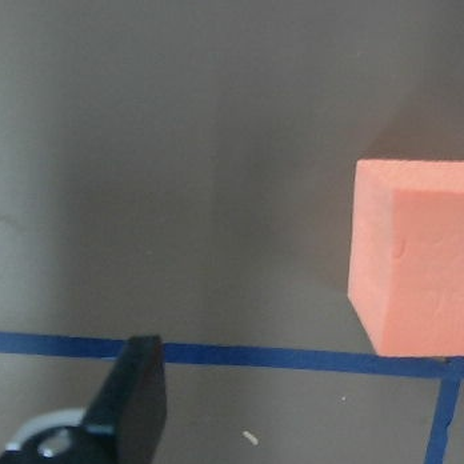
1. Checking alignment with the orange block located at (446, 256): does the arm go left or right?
I'd say right.
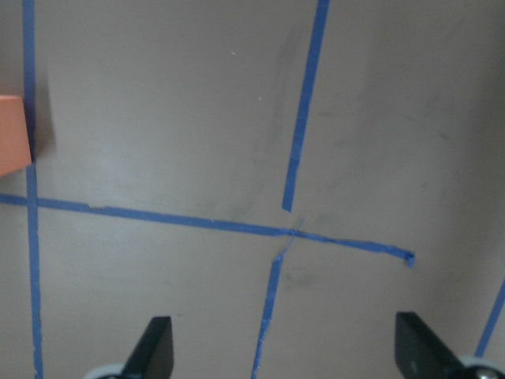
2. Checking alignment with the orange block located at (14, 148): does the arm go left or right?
I'd say left.
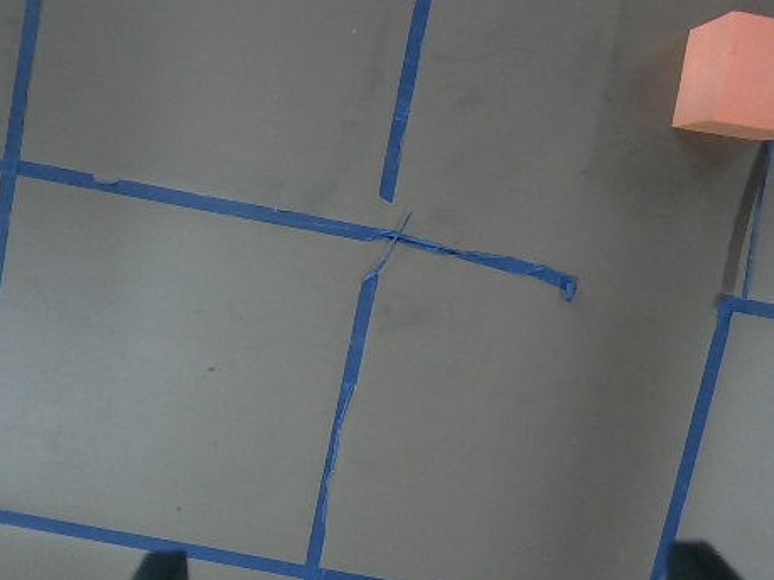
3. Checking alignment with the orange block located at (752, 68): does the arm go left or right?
I'd say right.
